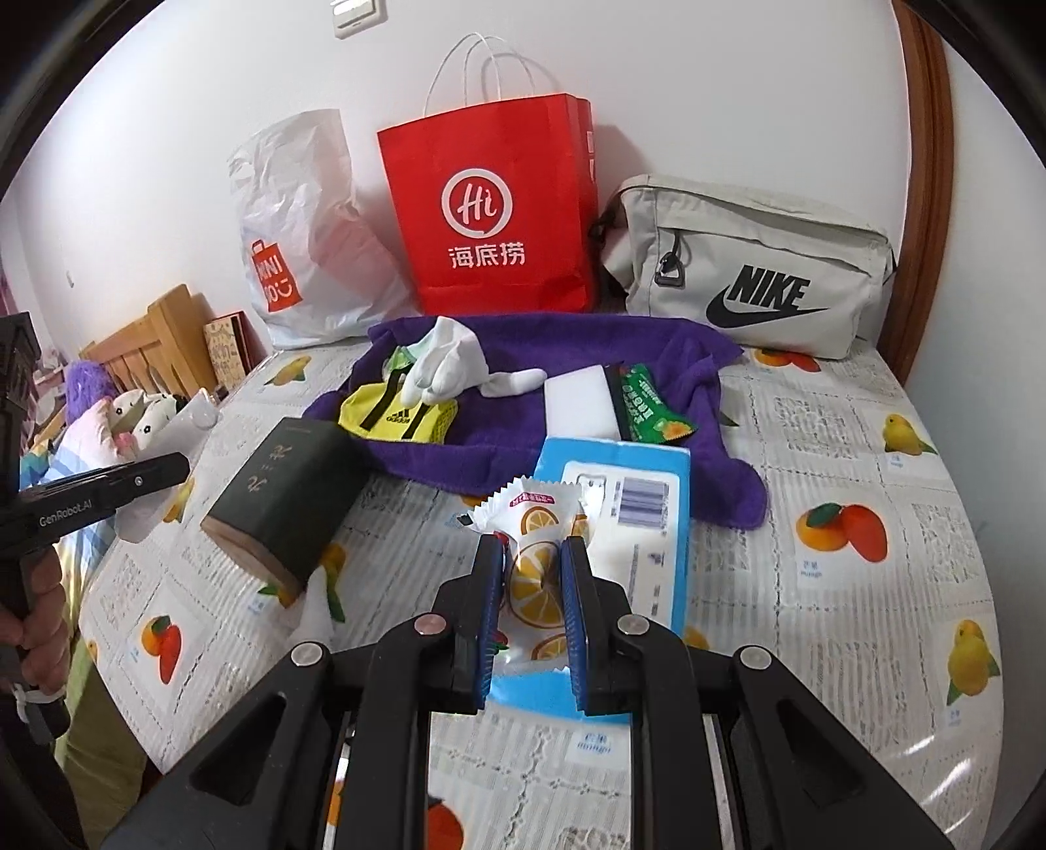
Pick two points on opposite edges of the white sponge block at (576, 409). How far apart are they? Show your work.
Physical span ≈ 4.9 cm
Edge pixels: (546, 417), (611, 401)
Span in the image = √((611 - 546)² + (417 - 401)²) = 67 px
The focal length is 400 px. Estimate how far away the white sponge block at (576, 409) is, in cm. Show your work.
Distance from the camera = focal length · physical span / span in the image = 400 · 4.9 / 67 = 29.3 cm
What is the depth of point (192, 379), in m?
0.740
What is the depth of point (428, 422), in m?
0.315
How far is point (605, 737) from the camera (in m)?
0.162
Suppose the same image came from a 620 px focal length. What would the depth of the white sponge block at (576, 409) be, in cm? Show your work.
Distance from the camera = focal length · physical span / span in the image = 620 · 4.9 / 67 = 45.3 cm
